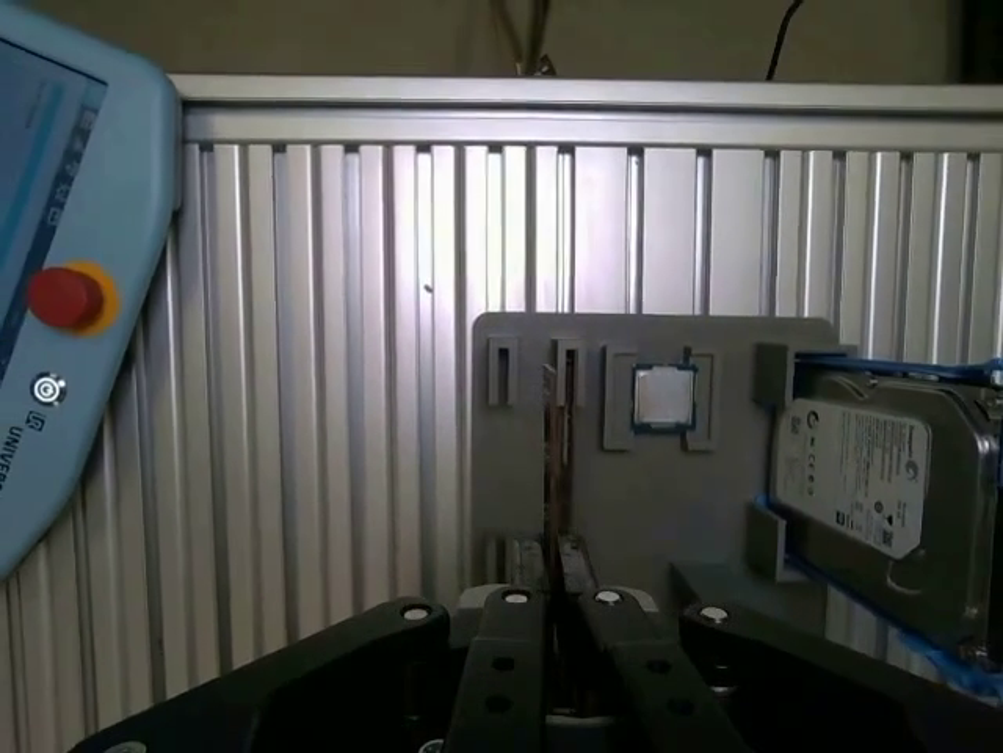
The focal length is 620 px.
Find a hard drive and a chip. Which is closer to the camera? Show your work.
Hard drive: at (870, 472), depth ≈ 26.4 cm
Chip: at (662, 397), depth ≈ 33.8 cm
Comparison: 26.4 < 33.8
Answer: hard drive
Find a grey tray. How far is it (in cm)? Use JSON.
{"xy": [690, 502], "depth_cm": 35.5}
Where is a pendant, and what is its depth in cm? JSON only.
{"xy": [63, 314], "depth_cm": 29.1}
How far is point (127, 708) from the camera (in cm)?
36.2
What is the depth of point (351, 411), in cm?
35.3
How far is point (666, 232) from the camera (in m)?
0.351
